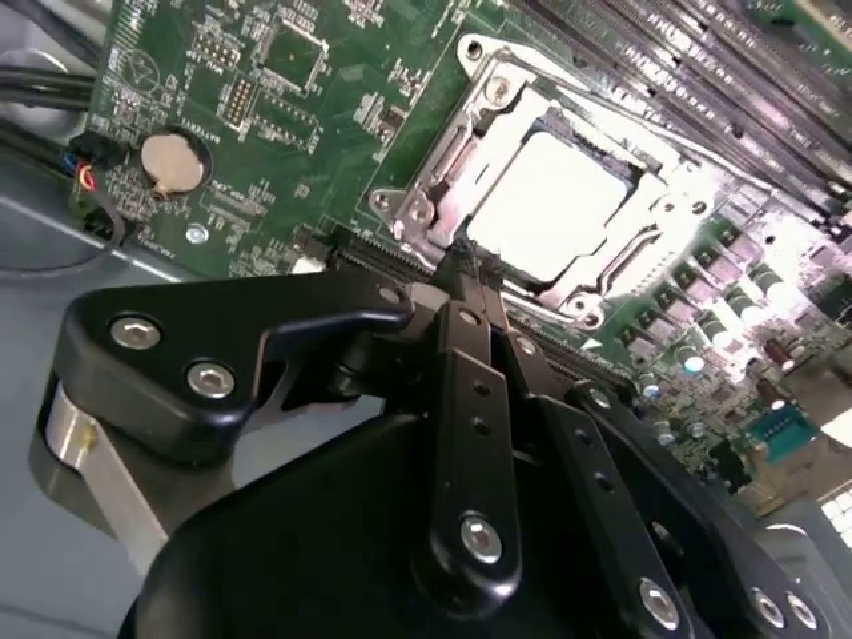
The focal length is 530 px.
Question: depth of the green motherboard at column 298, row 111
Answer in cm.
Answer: 16.7

